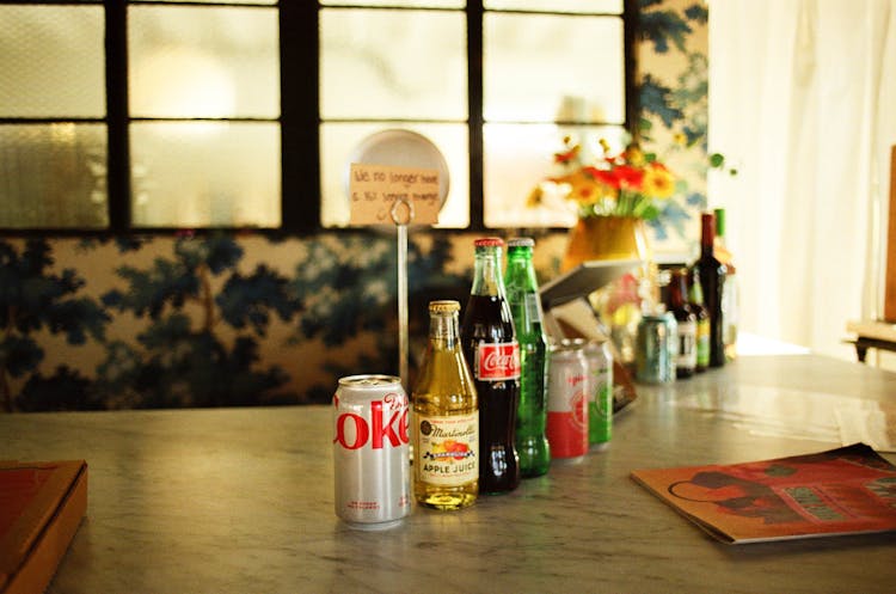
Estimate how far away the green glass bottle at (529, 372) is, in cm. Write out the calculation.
Opposite edges: (520, 237), (537, 476)
True size ≈ 28.2 cm
Size in the image = sqrt((537 - 520)^2 + (476 - 237)^2) = 240 px
Focal length ≈ 770 px
Distance from the camera = focal length * true size / size in the image = 770 * 28.2 / 240 = 90.5 cm
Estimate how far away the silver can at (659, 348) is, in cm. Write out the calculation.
Opposite edges: (657, 313), (655, 385)
True size ≈ 14.1 cm
Size in the image = sqrt((657 - 655)^2 + (385 - 313)^2) = 72 px
Distance from the camera = focal length * true size / size in the image = 770 * 14.1 / 72 = 150.8 cm
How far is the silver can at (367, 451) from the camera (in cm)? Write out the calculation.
Opposite edges: (370, 375), (373, 528)
True size ≈ 14.2 cm
Size in the image = sqrt((373 - 370)^2 + (528 - 375)^2) = 153 px
Distance from the camera = focal length * true size / size in the image = 770 * 14.2 / 153 = 71.5 cm
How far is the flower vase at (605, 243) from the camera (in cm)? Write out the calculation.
Opposite edges: (562, 260), (649, 248)
True size ≈ 20.7 cm
Size in the image = sqrt((649 - 562)^2 + (260 - 248)^2) = 88 px
Distance from the camera = focal length * true size / size in the image = 770 * 20.7 / 88 = 181.1 cm
